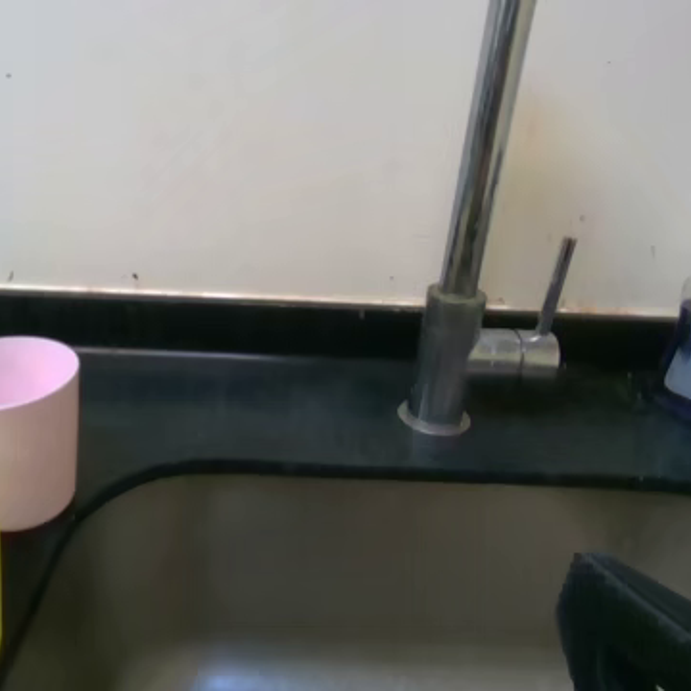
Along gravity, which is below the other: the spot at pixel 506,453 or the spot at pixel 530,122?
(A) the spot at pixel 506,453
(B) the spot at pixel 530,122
A
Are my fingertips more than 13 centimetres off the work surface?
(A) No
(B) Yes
B
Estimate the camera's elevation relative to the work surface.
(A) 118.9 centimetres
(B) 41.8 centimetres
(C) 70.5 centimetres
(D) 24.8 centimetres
D
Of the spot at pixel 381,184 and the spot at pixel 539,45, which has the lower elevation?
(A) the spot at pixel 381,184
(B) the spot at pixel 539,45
A
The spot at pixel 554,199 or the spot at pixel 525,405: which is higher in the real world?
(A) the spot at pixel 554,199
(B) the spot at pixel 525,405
A
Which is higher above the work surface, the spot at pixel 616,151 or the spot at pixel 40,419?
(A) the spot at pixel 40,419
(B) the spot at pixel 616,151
B
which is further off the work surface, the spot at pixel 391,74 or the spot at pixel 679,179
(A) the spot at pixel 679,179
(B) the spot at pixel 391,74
B
